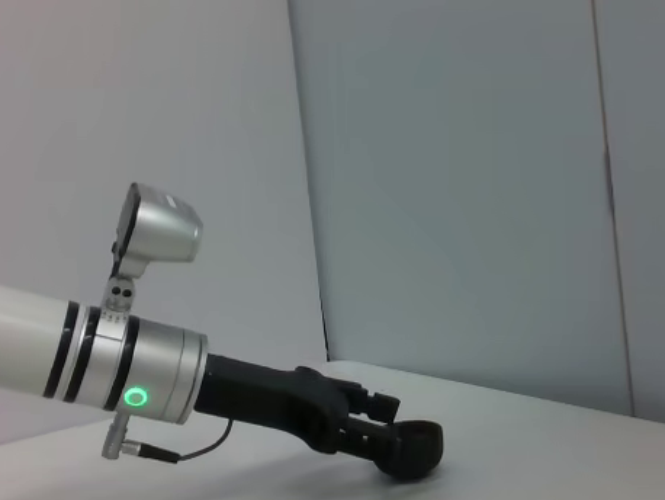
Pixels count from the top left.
Along the viewing direction, how far away is the point at (558, 162), in centimeters? No need to be exact. around 70 cm
Along the viewing direction, how far away is the point at (546, 369), in centimeters? No need to be exact. around 74 cm
Along the viewing direction, how far away is the cup @ (413, 449), in centimeters? No need to be exact. around 57 cm
Along the viewing direction, how far away is the point at (102, 160), in centimeters? No need to be exact. around 82 cm
